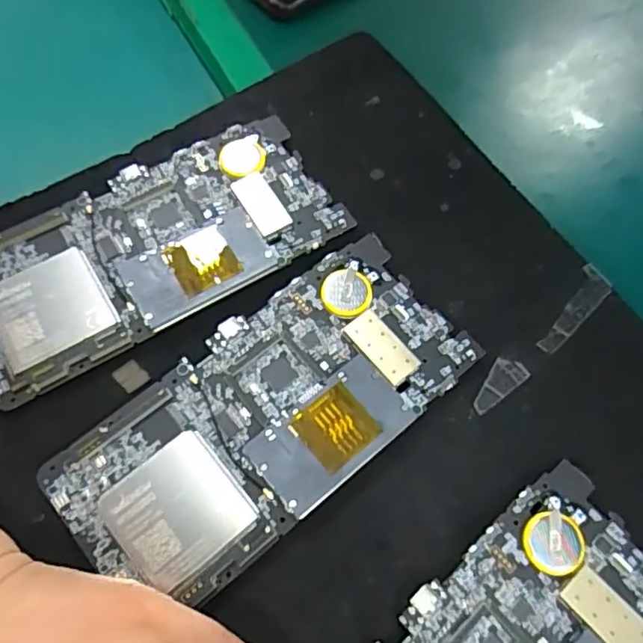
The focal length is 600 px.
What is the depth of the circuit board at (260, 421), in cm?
22.1
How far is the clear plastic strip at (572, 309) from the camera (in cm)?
24.3
